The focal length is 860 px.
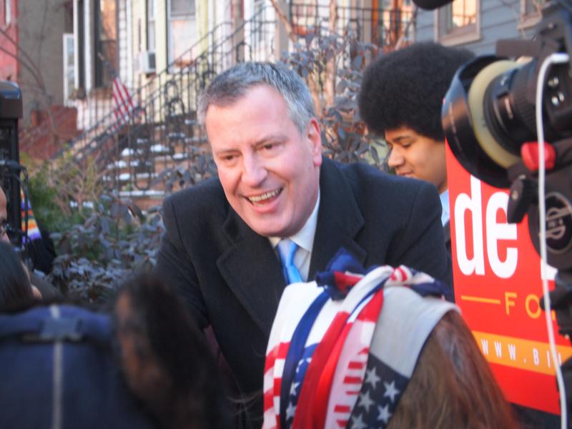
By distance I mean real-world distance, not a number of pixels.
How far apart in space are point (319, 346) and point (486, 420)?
0.37 meters

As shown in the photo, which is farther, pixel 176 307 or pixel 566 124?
pixel 566 124

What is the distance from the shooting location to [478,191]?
2932 millimetres

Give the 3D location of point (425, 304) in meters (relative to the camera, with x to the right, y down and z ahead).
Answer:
(0.29, 0.19, 1.81)

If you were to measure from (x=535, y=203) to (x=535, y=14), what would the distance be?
25.8 feet

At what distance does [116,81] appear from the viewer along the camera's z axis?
1562 centimetres

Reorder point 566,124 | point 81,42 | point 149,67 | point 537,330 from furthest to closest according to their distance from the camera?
point 81,42 → point 149,67 → point 537,330 → point 566,124

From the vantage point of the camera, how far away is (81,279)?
5477mm

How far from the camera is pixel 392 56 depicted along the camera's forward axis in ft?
14.4

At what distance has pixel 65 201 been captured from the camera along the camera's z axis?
391 inches

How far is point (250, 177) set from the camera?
259 cm

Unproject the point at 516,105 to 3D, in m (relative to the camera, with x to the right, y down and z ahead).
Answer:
(0.45, -0.21, 1.70)

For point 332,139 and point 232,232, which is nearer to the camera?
point 232,232

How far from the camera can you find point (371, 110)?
4242 mm

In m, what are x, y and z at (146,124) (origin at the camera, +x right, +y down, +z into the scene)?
(-2.24, -1.45, 13.82)

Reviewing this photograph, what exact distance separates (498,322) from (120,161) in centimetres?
1152

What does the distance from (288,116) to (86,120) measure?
19.0 m

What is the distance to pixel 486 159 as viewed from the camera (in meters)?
1.82

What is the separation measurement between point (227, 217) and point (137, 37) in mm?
16283

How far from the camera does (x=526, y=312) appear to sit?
106 inches

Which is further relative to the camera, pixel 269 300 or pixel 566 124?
pixel 269 300

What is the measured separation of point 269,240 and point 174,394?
177 centimetres

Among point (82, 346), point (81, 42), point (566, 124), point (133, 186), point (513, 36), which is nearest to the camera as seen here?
point (82, 346)
